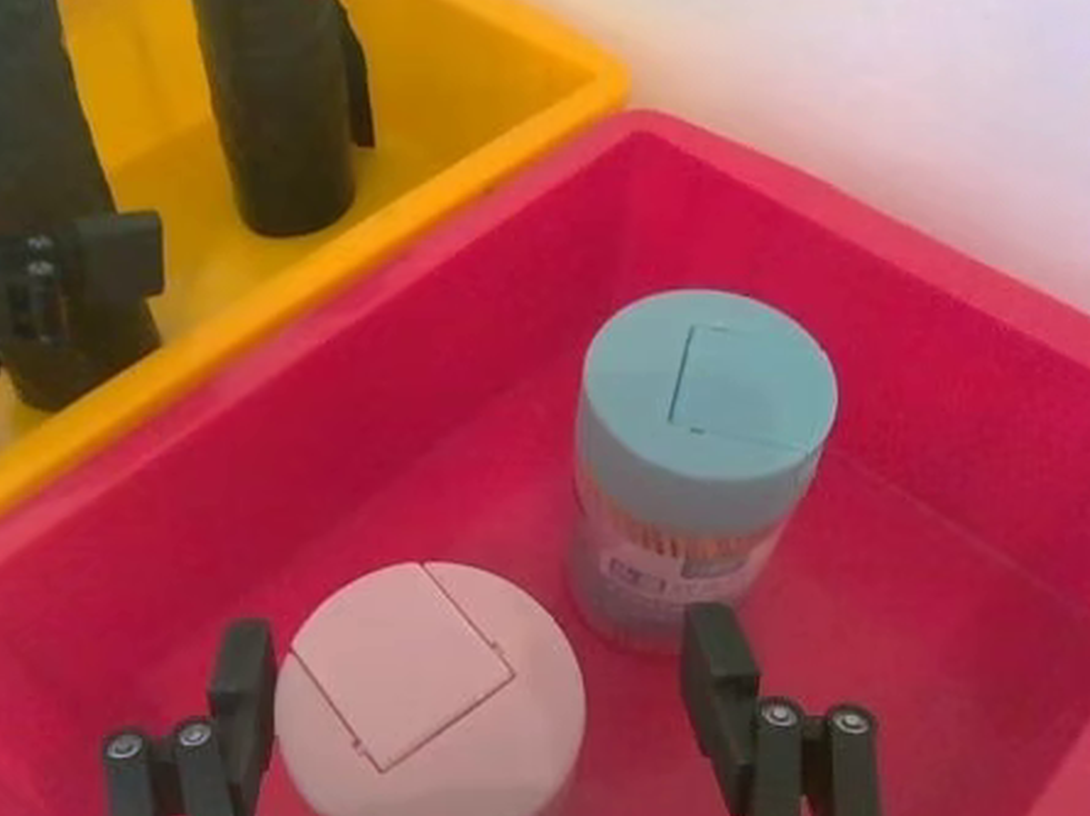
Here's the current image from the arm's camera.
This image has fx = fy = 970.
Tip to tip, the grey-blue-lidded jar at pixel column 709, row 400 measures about 68 mm.
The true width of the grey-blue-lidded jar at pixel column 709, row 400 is 45 mm.
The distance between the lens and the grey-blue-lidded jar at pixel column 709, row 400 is 180 mm.
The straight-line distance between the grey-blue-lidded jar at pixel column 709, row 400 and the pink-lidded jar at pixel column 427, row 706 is 79 mm.
